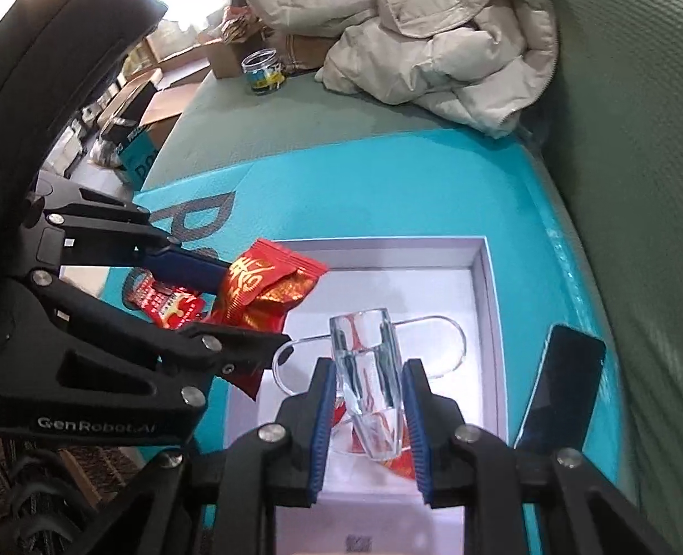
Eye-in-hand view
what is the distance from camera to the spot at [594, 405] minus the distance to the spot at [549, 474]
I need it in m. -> 0.182
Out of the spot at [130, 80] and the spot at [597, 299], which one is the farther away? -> spot at [130, 80]
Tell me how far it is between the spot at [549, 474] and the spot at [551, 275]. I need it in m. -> 0.318
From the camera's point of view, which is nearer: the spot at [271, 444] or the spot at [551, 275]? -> spot at [271, 444]
